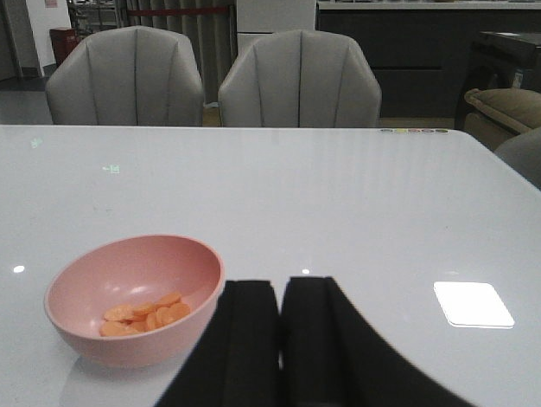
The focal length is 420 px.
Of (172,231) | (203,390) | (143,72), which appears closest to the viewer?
(203,390)

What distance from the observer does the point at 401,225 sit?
534 mm

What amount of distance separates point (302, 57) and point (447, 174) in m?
0.764

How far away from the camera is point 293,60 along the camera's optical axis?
130.4cm

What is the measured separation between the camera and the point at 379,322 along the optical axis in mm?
379

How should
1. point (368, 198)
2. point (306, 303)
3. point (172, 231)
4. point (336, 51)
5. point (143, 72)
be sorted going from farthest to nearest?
point (143, 72) > point (336, 51) > point (368, 198) > point (172, 231) > point (306, 303)

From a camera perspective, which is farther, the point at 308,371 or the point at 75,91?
the point at 75,91

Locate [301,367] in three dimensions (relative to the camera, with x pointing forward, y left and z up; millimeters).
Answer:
(83, -6, -31)

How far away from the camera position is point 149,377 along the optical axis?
325mm

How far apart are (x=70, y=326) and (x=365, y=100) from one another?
1.047 m

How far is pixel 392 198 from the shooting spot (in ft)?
1.974

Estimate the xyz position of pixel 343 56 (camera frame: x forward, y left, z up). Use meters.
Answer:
(1.259, -0.217, 0.435)

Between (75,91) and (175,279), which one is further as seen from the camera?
(75,91)

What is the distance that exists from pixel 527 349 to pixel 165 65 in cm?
123.8

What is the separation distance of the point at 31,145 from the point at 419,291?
2.419 ft

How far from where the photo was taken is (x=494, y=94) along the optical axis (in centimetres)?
149.7

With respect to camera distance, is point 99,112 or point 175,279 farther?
point 99,112

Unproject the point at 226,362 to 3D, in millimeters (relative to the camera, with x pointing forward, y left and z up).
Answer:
(79, 8, -29)

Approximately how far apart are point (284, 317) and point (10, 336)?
0.356m

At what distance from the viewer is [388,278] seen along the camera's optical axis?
1.433 feet

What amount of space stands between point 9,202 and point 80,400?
39.3 centimetres

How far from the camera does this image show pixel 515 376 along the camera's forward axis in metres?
0.328

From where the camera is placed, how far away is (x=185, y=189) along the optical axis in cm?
63.3
